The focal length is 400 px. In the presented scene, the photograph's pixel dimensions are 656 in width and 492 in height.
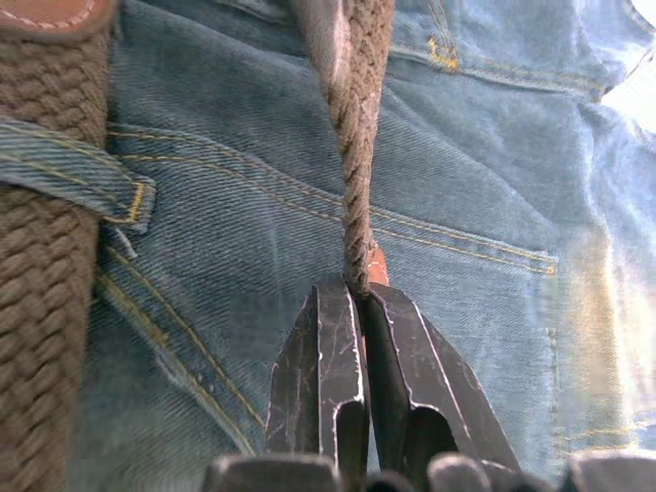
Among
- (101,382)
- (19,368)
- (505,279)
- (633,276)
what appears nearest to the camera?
(19,368)

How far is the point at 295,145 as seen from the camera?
128mm

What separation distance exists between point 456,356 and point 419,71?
0.133 metres

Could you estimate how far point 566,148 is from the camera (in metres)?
0.210

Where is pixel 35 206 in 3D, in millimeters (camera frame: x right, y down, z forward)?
(-60, -8, 81)

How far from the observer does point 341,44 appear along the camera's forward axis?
85 millimetres

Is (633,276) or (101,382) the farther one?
(633,276)

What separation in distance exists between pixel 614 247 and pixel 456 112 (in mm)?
142

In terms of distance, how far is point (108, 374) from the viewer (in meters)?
0.094

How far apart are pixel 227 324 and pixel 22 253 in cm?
4.9

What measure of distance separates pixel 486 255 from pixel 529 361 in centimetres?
5.1

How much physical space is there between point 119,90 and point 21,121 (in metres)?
0.028

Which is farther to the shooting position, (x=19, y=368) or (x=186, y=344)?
(x=186, y=344)

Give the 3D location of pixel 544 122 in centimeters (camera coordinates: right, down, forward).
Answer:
(11.2, -6.3, 20.6)

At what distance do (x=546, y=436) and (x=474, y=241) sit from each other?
3.54 inches

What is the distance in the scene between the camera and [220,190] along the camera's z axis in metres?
0.111

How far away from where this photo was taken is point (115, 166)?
0.308 ft

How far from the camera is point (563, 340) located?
0.621 ft

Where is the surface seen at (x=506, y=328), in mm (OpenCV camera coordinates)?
(76, 36, 171)

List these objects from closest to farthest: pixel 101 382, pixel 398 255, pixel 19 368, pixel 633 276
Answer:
pixel 19 368, pixel 101 382, pixel 398 255, pixel 633 276

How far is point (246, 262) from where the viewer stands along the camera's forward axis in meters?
0.111

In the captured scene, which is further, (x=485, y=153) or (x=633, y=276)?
(x=633, y=276)

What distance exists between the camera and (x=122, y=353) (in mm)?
96
